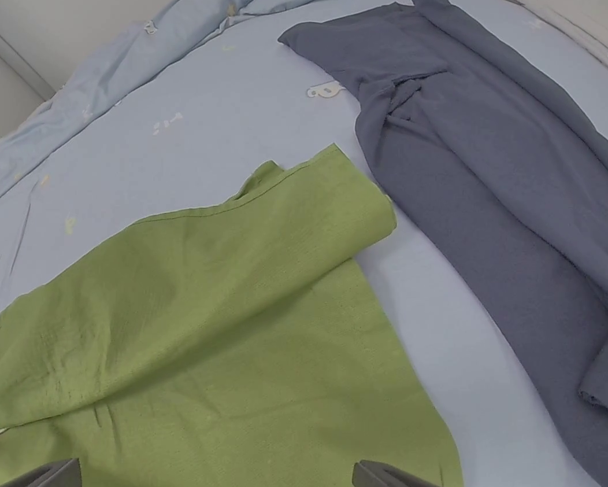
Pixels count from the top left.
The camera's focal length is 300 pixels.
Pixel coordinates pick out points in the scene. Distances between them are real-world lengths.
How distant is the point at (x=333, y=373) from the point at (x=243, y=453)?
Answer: 7.3 cm
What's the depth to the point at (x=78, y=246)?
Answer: 29.8 cm
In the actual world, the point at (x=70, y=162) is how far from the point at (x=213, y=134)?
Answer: 31.8 cm
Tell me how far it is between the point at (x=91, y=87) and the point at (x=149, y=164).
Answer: 37.8 cm
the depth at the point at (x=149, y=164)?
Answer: 35.0 cm
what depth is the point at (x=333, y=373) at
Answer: 16.9 cm
